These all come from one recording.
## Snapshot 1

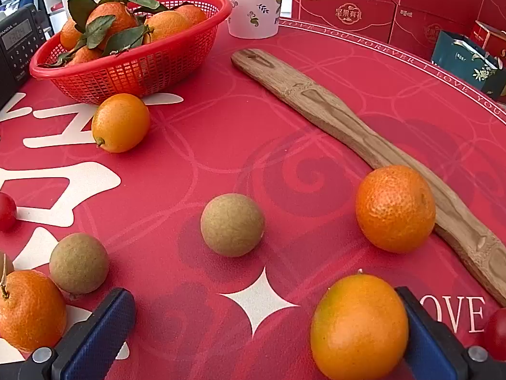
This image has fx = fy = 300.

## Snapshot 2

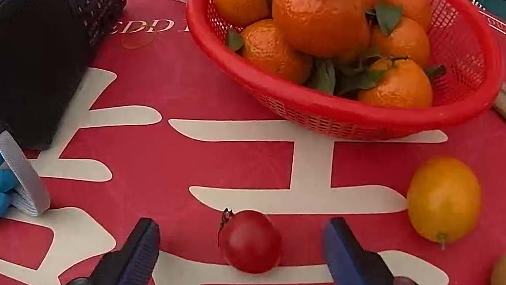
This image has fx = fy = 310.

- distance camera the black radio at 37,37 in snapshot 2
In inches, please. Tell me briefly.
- Somewhere near 5.2 inches.
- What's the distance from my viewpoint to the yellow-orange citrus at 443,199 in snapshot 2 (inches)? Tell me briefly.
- Around 3.8 inches.
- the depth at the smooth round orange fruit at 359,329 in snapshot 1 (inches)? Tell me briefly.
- Roughly 3.1 inches from the viewpoint.
